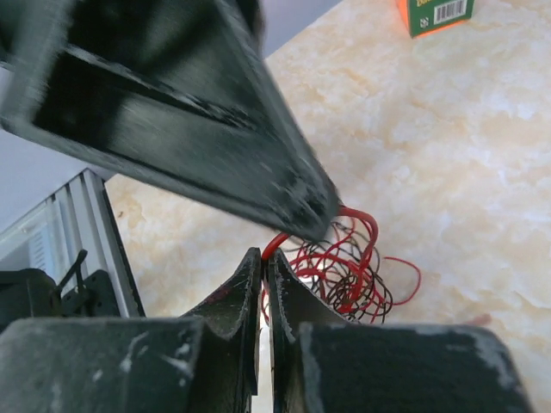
Prompt: Could you estimate how far the spot at pixel 186,57 is from the camera, in centimeters?
Response: 9.0 cm

Prompt: Report the depth value at the spot at pixel 164,171. I need it in centimeters.
Response: 8.9 cm

Prompt: Tell me how far it is between the spot at pixel 278,62 and the spot at pixel 476,207. I need it in centimeters.
Response: 34.7 cm

Prompt: Depth reading at the spot at pixel 351,193, in centimeters?
Response: 35.9 cm

Prompt: Which one is more in the foreground, the spot at pixel 476,207 or the spot at pixel 278,62?
Response: the spot at pixel 476,207

